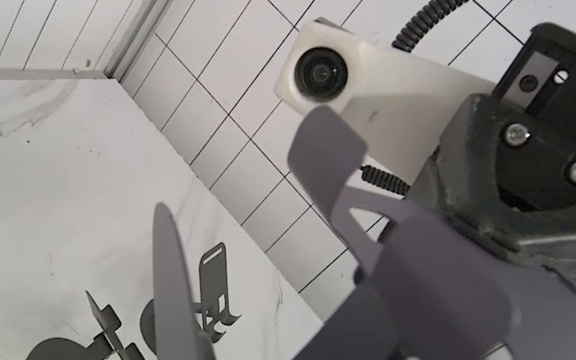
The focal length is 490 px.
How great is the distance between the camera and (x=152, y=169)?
71.5cm

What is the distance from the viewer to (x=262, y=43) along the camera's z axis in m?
0.76

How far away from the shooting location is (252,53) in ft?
2.52

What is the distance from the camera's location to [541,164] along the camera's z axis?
17.5 cm

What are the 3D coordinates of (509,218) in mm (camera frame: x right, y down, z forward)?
(51, 9, 132)

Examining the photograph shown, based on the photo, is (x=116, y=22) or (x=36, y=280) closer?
(x=36, y=280)

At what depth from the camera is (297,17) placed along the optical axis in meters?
0.74

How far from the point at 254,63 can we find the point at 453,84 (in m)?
0.58

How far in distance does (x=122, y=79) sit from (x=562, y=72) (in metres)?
0.77

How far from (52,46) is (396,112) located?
63.8 centimetres

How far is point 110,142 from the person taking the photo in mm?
681

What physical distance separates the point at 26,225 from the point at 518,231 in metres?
0.47

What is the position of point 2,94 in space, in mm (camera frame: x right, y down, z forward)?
(-368, -105, 576)

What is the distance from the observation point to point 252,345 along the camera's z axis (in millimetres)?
606

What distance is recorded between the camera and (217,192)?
821 mm

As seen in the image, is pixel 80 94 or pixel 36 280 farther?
pixel 80 94

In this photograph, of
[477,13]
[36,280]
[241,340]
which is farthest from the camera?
[477,13]

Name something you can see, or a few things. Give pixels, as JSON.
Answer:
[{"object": "cradle plate", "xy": [540, 340]}]
